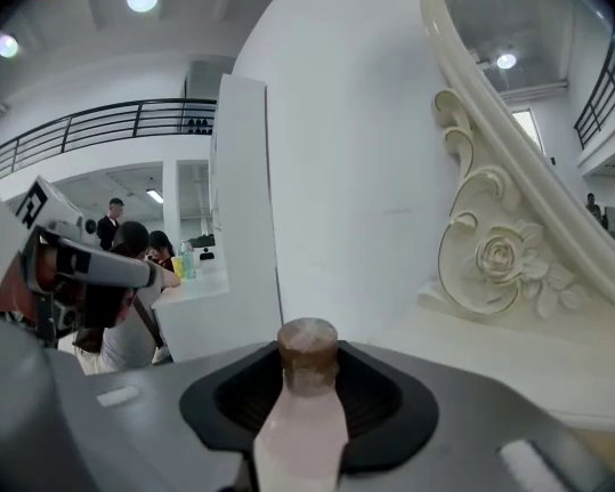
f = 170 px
the small container near column 307, row 364 depth (from camera) = 8.2 cm
greater camera distance (the point at column 207, row 106, the point at column 194, row 198) = The point at column 194, row 198
front-most of the point at column 176, row 178, the point at column 320, row 314 = The point at column 320, row 314
